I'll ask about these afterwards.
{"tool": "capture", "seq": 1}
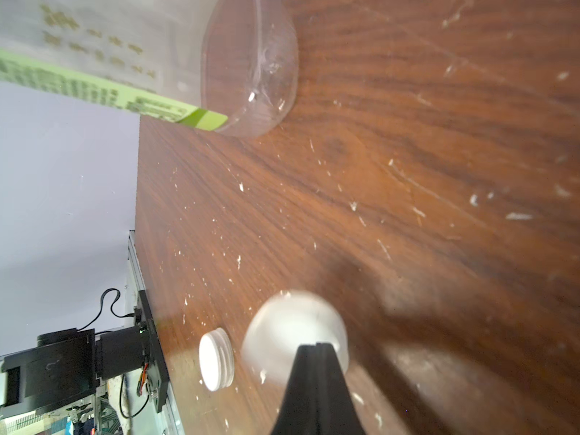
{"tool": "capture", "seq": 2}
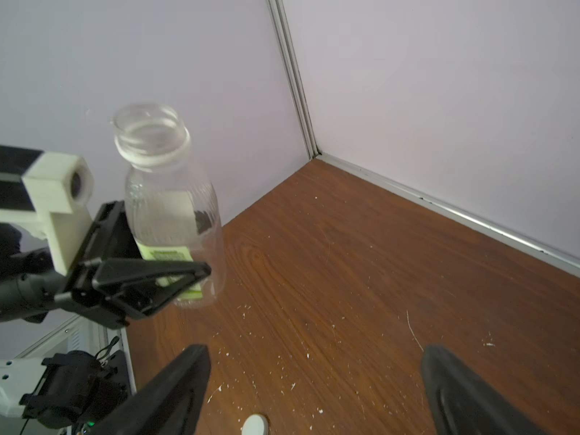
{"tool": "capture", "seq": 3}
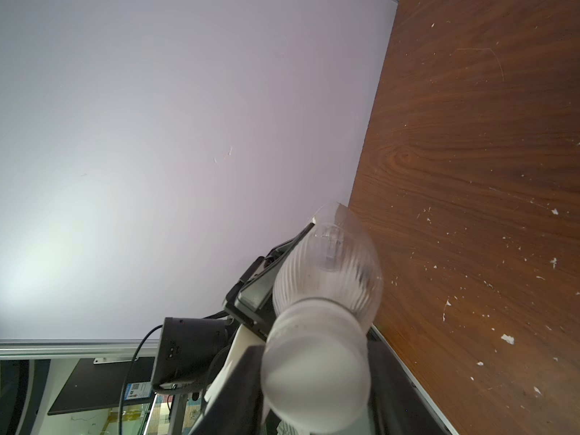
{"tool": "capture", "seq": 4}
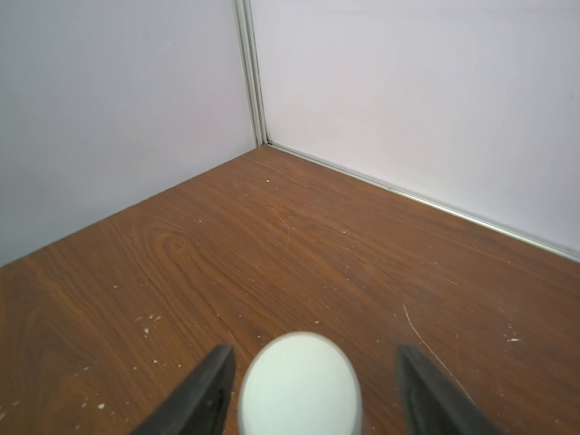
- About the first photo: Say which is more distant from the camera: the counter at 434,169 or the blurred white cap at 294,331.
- The blurred white cap
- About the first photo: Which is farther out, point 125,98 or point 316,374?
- Point 125,98
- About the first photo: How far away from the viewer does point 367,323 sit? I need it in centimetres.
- Approx. 9.3 centimeters
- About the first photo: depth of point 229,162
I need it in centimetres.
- Approx. 18.5 centimeters
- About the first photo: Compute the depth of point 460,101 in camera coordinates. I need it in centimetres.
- Approx. 6.8 centimeters
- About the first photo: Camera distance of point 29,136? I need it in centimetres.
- Approx. 44.7 centimeters
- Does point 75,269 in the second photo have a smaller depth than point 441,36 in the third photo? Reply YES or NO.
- YES
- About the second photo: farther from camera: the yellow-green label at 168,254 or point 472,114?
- Point 472,114
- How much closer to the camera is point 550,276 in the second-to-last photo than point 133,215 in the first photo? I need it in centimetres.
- 34.5 centimeters
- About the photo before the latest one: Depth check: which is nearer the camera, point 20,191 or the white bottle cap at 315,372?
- The white bottle cap at 315,372
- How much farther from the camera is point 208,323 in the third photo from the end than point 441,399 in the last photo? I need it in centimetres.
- 48.7 centimeters
